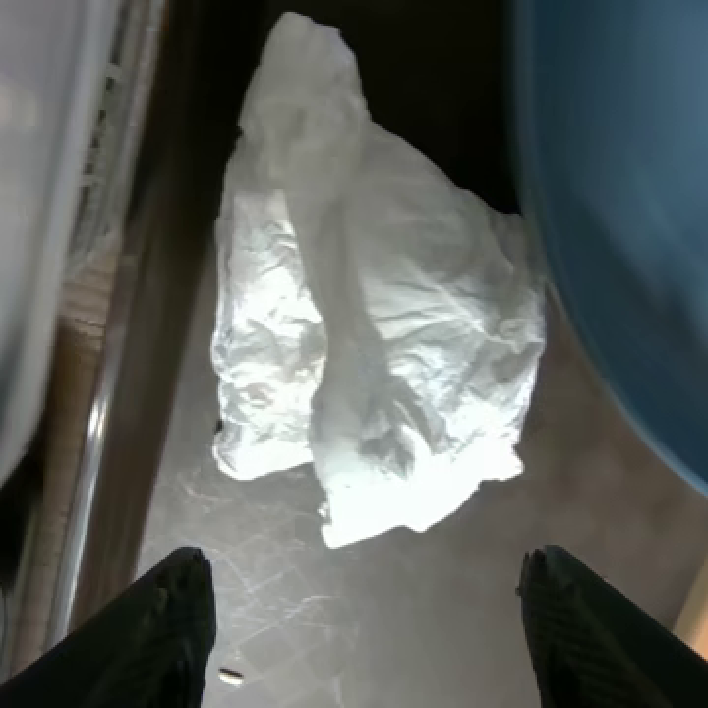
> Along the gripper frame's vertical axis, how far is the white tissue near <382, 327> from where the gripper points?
0.025 meters up
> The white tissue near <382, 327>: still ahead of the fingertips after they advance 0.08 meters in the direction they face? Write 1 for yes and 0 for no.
0
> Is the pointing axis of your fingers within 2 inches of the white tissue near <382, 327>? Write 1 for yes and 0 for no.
1
